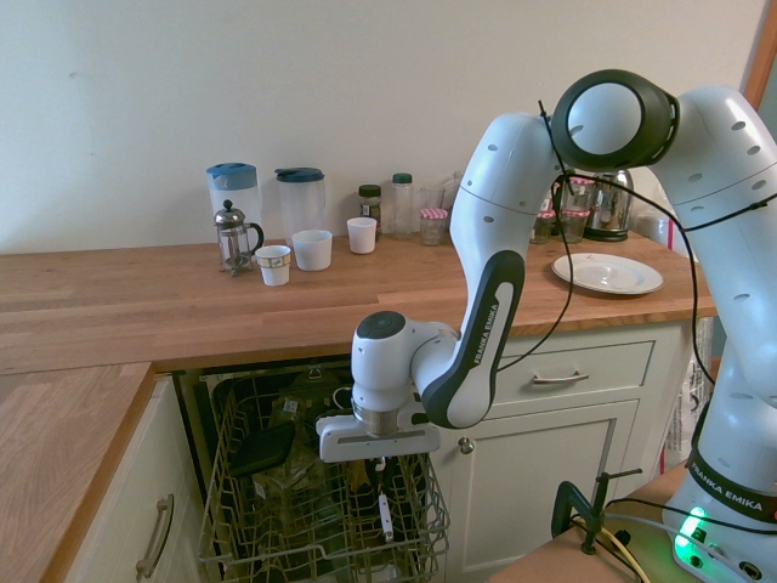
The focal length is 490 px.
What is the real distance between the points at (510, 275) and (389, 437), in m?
0.352
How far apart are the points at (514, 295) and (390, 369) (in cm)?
20.4
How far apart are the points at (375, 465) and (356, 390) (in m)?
0.166
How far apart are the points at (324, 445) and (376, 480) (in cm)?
13.1
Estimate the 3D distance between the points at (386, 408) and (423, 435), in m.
0.111
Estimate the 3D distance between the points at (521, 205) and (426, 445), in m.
0.428
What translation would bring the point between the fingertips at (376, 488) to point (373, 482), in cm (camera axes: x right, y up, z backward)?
-0.6, 2.0, 2.4
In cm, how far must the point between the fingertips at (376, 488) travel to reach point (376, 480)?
3.6
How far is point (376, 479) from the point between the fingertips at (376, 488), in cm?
3.9
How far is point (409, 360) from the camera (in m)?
0.709
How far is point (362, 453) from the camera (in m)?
0.788
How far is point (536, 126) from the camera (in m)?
0.559
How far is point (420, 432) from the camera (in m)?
0.790
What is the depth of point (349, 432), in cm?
76.4
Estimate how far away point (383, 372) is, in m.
0.687
